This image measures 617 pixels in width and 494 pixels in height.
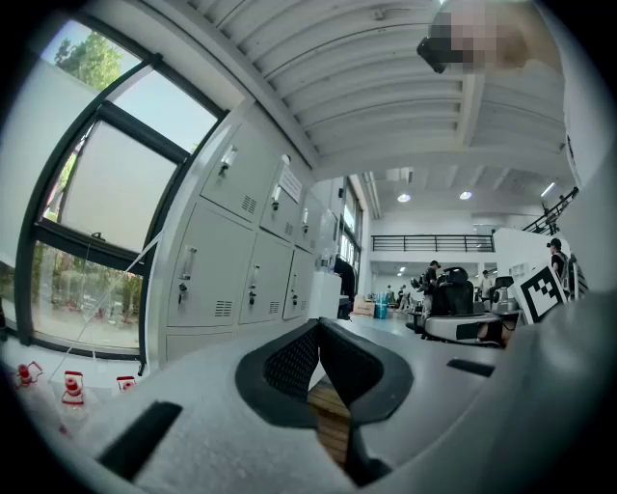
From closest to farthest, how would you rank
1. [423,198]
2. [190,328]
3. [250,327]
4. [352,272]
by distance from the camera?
1. [190,328]
2. [250,327]
3. [352,272]
4. [423,198]

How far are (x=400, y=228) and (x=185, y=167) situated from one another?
23.127 feet

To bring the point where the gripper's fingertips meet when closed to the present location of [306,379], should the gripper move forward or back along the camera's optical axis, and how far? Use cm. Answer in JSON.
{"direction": "back", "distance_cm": 3.1}

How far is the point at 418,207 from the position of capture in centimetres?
547.8

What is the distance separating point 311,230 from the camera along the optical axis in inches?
42.51

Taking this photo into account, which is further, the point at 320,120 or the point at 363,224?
the point at 363,224

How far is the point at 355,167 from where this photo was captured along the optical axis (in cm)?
168.2

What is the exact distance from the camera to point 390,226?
6114 millimetres

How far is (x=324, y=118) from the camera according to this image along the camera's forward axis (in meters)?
1.354

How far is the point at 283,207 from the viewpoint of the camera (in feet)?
2.634

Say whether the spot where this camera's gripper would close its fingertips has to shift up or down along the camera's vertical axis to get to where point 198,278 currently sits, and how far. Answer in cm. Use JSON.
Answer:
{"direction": "down", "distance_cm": 5.4}

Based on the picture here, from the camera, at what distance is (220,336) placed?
1.549 ft

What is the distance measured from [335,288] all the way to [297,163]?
5.036 feet

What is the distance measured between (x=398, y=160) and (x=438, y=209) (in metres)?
5.831

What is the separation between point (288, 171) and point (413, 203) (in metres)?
6.598

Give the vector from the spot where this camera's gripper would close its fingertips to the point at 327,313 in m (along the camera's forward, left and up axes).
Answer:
(1.075, -0.127, -0.514)

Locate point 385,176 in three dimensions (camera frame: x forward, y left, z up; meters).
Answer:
(4.666, -2.671, 2.588)

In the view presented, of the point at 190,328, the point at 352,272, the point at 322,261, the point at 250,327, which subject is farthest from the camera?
the point at 352,272

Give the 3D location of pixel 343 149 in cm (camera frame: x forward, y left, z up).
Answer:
(172.3, -43.2, 132.3)

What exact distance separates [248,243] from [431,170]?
5.840m

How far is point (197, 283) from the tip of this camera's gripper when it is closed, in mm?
512

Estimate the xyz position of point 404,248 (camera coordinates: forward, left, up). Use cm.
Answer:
(571.5, -403.3, -5.7)

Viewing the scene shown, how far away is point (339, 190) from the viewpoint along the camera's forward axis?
2.917 m

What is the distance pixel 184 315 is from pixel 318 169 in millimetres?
2097

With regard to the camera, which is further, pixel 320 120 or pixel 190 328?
pixel 320 120

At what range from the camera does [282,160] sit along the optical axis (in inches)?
30.59
